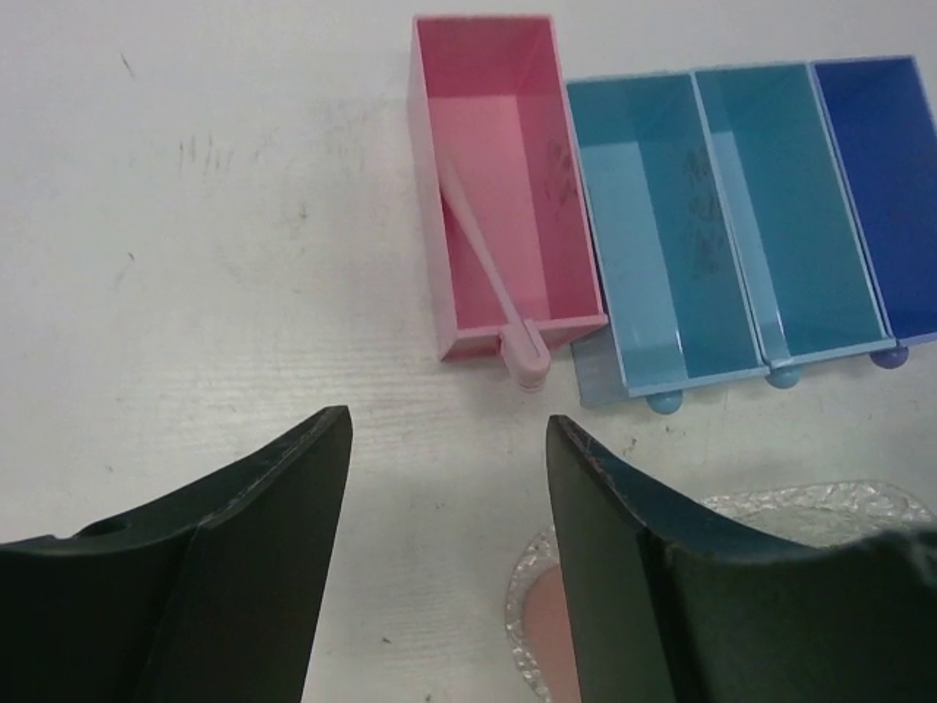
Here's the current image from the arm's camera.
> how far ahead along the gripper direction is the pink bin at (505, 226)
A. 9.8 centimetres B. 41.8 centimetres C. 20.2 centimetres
C
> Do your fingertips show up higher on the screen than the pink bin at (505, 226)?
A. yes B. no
B
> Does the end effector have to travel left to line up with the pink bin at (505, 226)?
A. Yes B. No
B
